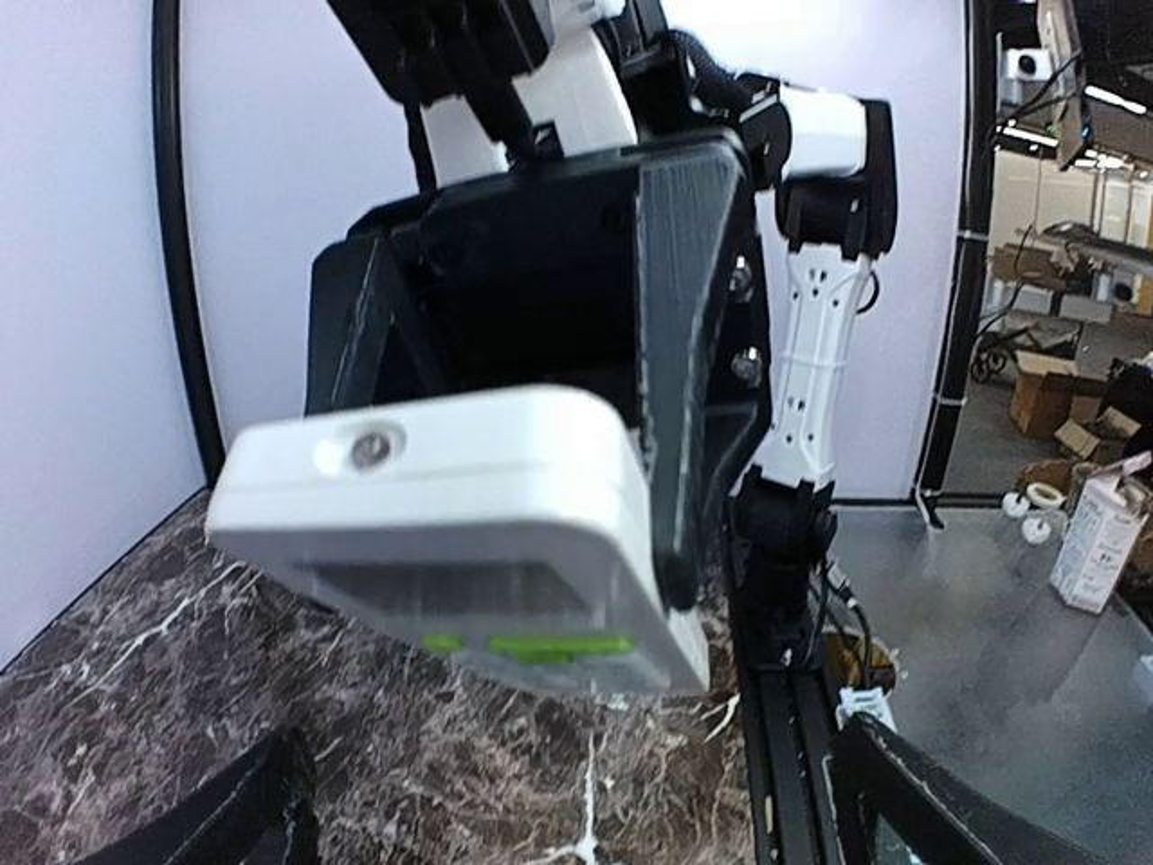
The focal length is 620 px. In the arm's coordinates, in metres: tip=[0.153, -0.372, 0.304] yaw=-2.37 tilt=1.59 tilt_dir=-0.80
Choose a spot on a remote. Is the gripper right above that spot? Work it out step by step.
Remote: pixel (451, 523)
Going straight down, the gripper lands at: (576, 762)
Error right in the image ≈ -0.012 m
Error up in the image ≈ -0.012 m (as if seen from straight overhead; perspective puts the point's pixel above the landing spot)
Image right, in the arm's axes = (cos(yaw), sin(yaw)) = (cos(-2.37), sin(-2.37)) = (-0.717, -0.697)
Image up, in the arm's axes = (-sin(yaw), cos(yaw)) = (0.697, -0.717)
Move = error right × image right + error up × image up = -0.012 × (-0.717, -0.697) + (-0.012) × (0.697, -0.717) = (0.000, 0.017) m
Target = tip + move = (0.153, -0.372) + (0.000, 0.017) = (0.153, -0.355) m
Length of the move = √(0.000² + 0.017²) = 0.017 m
Lined up (within 0.02 m)? 0.017 < 0.02, so yes
